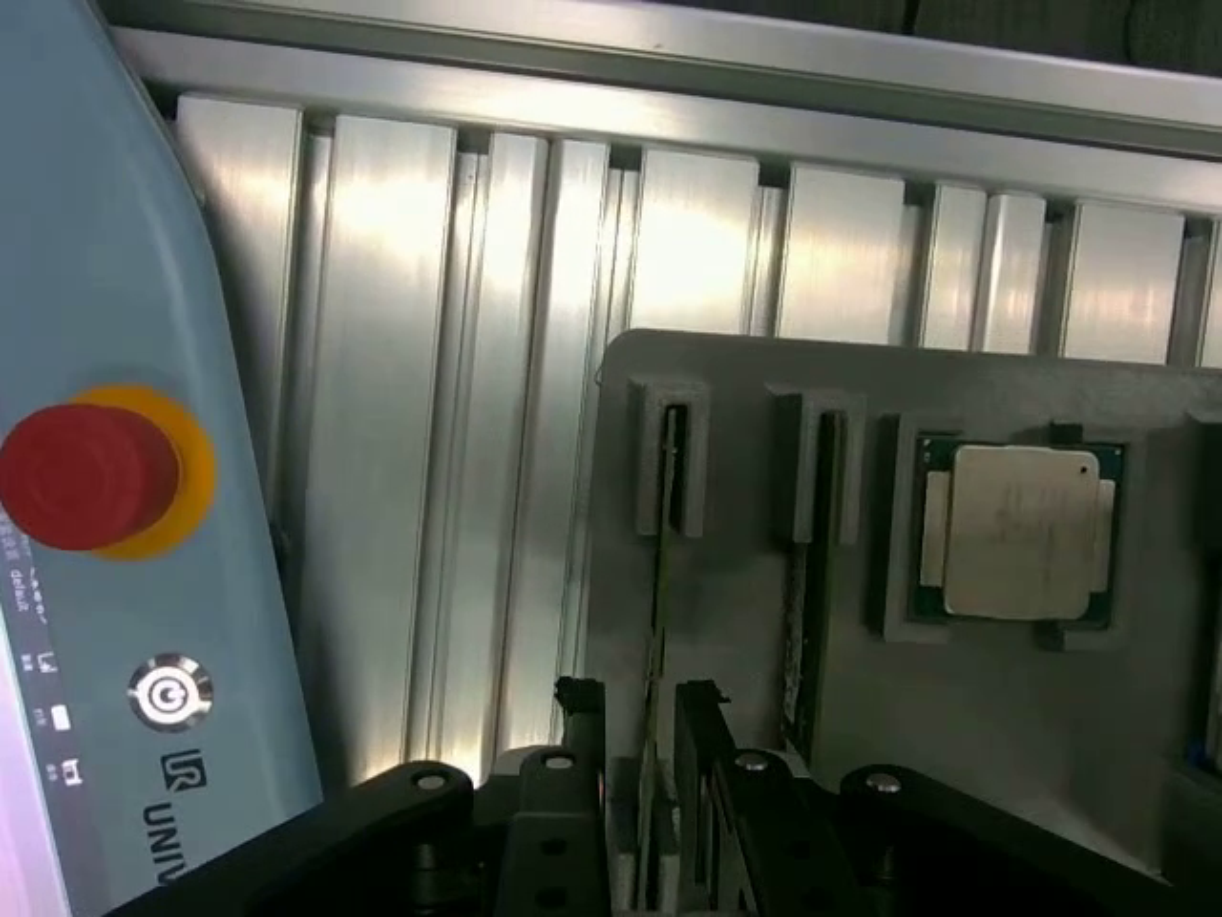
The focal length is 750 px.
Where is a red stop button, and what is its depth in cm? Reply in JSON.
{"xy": [86, 469], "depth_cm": 14.4}
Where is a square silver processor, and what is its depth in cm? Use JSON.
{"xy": [1028, 505], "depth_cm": 18.5}
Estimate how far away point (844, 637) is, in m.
0.198
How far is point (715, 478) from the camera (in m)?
0.194
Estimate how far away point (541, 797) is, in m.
0.098
